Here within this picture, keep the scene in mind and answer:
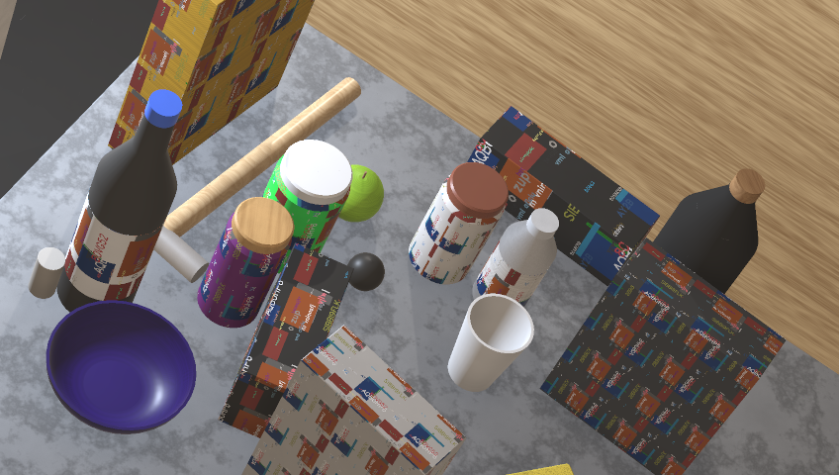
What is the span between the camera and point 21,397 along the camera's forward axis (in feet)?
7.209

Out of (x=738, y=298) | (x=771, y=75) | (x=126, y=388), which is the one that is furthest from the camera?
(x=738, y=298)

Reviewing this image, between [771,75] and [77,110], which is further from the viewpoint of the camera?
[77,110]

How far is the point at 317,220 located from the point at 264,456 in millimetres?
261

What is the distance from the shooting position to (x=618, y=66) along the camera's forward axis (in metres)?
2.900

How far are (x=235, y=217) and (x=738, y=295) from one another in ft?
3.364

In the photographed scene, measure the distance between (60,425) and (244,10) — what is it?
1.418ft

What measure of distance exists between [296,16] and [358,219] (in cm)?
21.8

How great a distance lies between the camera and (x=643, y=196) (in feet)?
9.906

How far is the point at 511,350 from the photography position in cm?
229.8

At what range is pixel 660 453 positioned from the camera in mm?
2356

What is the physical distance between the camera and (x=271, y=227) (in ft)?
7.291

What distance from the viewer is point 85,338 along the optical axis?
2.241m

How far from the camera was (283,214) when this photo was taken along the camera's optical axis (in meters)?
2.236

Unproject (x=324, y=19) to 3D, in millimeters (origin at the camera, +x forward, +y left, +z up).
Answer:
(3094, 126, 288)

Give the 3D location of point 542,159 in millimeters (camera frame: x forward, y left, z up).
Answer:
(2487, -131, 83)

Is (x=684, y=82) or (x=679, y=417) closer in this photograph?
(x=679, y=417)
